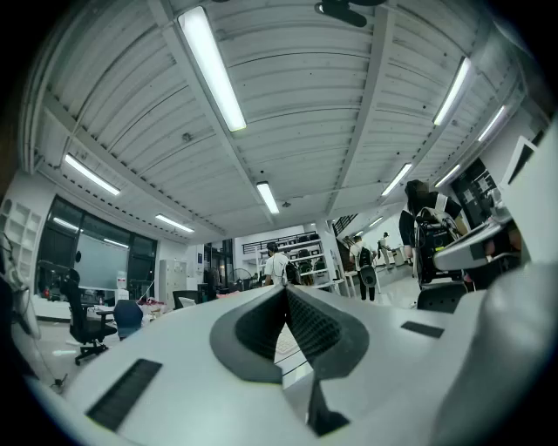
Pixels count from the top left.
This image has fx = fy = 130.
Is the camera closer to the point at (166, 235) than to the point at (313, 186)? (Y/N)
N
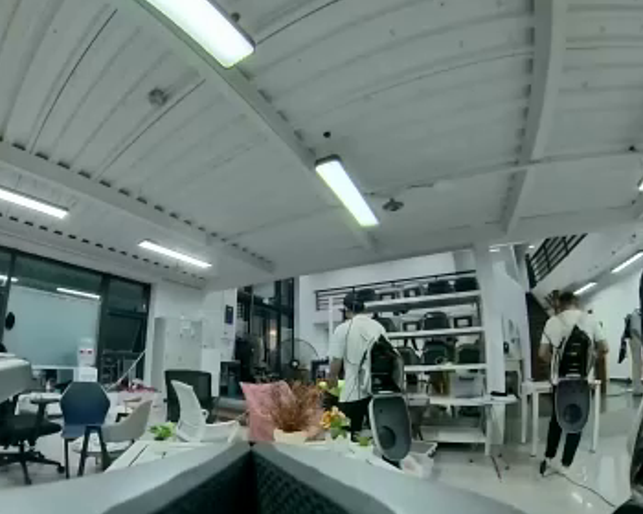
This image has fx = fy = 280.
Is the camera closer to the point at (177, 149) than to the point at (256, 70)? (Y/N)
N
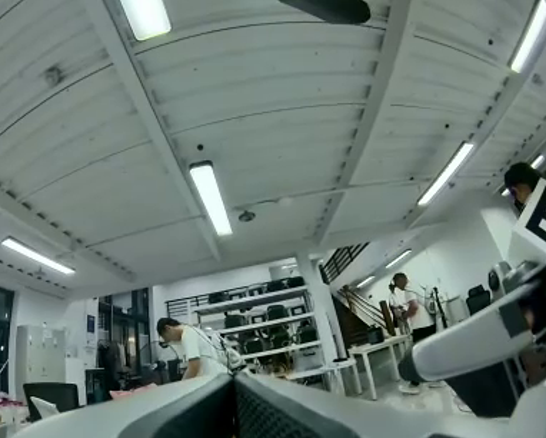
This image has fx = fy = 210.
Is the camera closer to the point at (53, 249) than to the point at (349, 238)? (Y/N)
Y
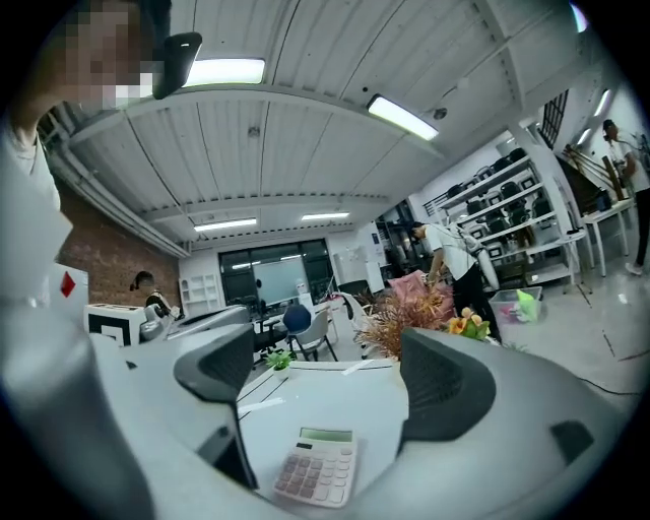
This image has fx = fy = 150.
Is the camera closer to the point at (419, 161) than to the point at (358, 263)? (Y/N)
Y
